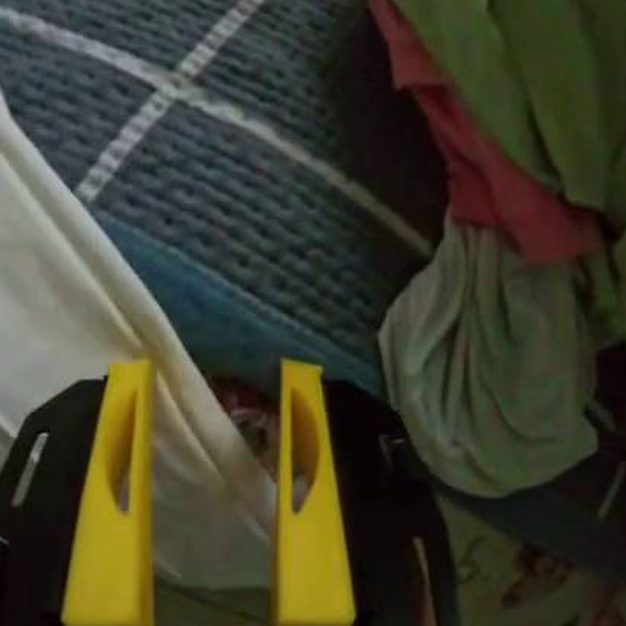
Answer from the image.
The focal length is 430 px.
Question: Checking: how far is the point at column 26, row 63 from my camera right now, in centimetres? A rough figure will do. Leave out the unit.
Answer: 16

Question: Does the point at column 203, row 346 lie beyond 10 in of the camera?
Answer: No.

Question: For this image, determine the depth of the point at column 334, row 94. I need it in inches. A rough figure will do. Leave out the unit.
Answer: 8

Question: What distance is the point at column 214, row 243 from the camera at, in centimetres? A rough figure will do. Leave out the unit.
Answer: 18

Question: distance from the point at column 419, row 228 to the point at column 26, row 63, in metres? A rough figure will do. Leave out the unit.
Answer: 0.21

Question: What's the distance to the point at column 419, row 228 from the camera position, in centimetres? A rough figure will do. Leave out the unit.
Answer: 21

